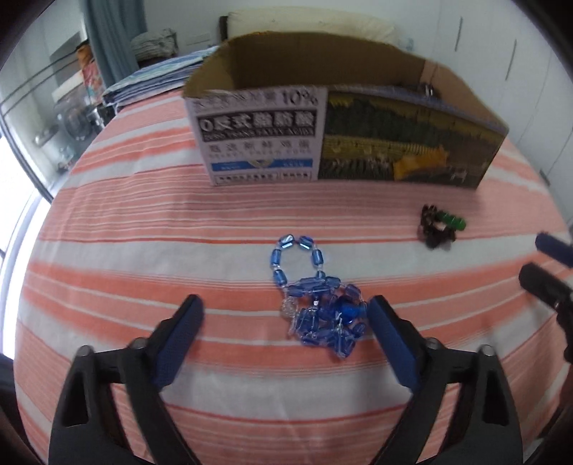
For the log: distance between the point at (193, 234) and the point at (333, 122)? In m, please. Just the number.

0.121

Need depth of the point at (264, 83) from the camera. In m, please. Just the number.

0.259

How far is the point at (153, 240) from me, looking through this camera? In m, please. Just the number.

0.145

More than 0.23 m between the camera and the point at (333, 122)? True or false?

False

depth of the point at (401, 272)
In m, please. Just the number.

0.130

